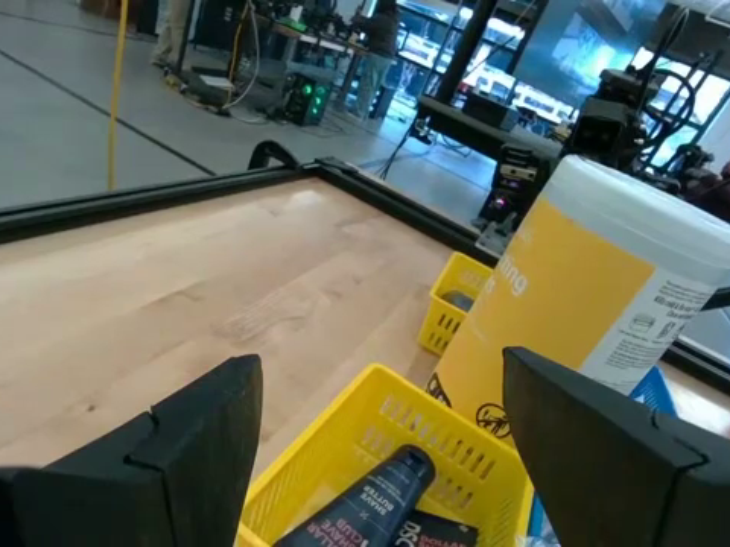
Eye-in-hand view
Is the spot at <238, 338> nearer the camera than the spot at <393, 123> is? Yes.
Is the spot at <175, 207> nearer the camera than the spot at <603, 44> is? Yes.
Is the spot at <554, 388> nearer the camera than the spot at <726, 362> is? Yes.
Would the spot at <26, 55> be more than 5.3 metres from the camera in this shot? No.
